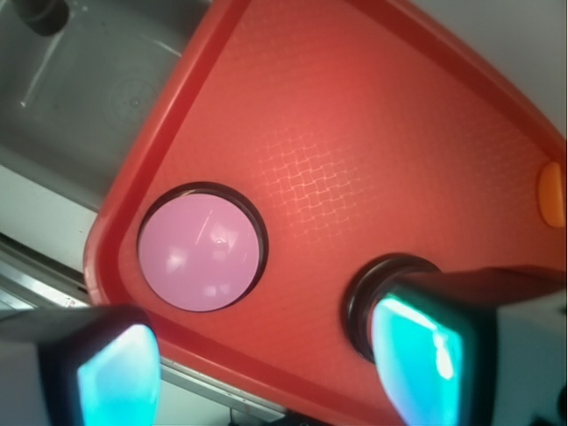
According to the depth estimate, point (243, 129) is 0.20 m from the camera.
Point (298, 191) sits 0.21 m from the camera.
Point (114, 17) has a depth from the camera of 0.20 m.
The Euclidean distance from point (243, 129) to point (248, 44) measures 0.06 m.
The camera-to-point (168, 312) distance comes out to 0.20 m.
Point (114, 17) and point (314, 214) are 0.20 m apart.
